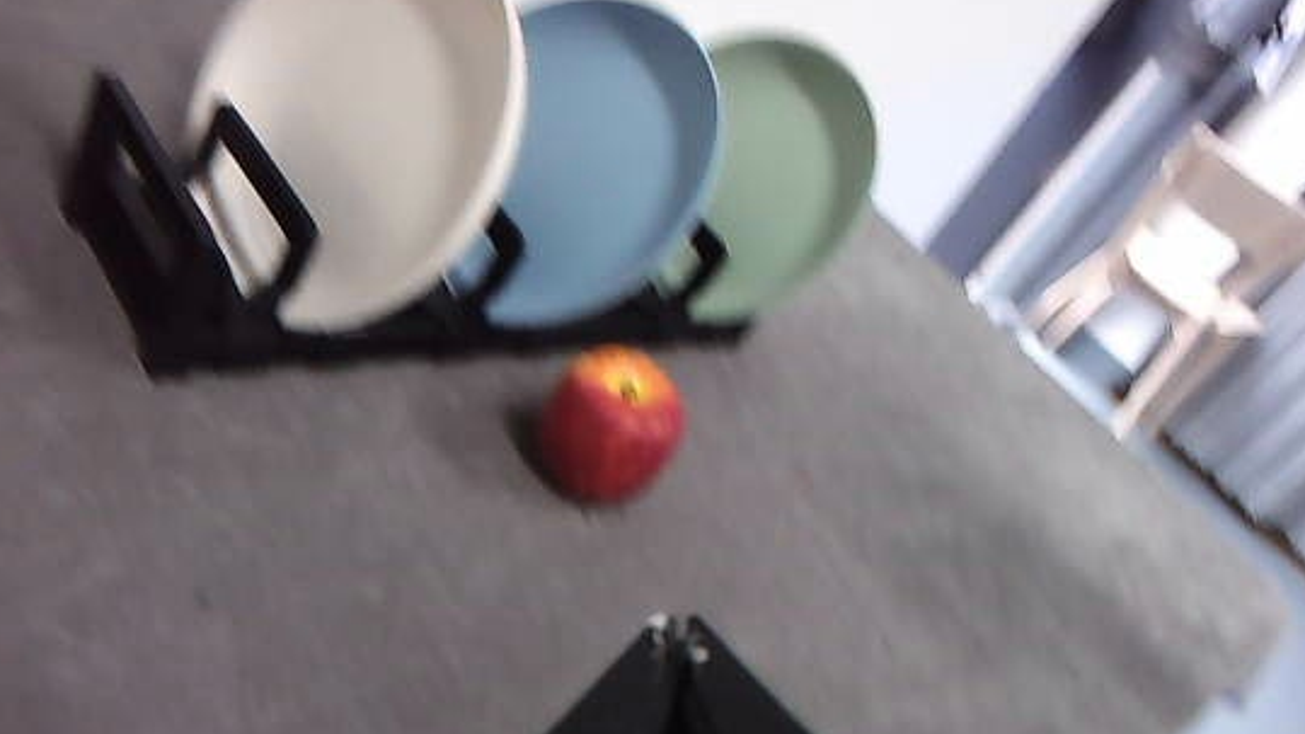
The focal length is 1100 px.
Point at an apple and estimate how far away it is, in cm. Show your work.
Location: (611, 420)
Endpoints: (557, 485), (659, 369)
Size in pixels = √((659 - 557)² + (485 - 369)²) = 154 px
Real size ≈ 7.6 cm
Depth = focal length × real size / size in pixels = 1100 × 7.6 / 154 = 54.3 cm
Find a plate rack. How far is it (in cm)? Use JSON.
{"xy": [163, 250], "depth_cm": 48.5}
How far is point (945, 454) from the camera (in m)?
0.786
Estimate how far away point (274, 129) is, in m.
0.556
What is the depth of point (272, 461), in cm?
46.7
